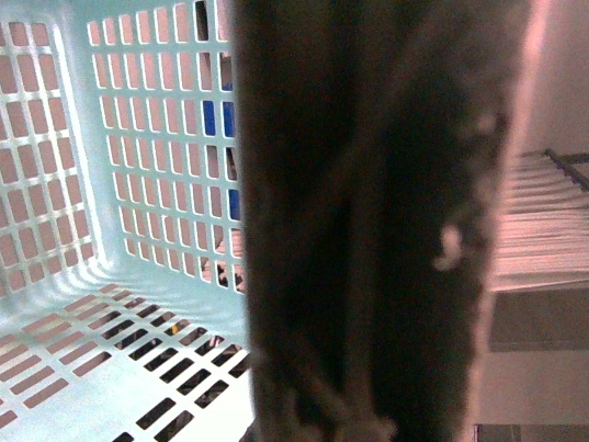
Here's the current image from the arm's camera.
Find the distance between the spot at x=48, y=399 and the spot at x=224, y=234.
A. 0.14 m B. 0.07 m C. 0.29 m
A.

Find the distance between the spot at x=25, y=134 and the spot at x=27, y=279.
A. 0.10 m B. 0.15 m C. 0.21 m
A.

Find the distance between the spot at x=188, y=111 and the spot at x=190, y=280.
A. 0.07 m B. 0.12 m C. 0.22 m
B.

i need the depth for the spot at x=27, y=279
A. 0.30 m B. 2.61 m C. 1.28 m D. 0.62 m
A.

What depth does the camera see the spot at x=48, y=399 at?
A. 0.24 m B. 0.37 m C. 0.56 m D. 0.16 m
A.

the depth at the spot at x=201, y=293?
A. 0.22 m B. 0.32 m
B.

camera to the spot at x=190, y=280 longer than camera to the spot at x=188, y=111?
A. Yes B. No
A.

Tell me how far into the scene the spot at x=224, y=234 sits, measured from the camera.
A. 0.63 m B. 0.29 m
B.

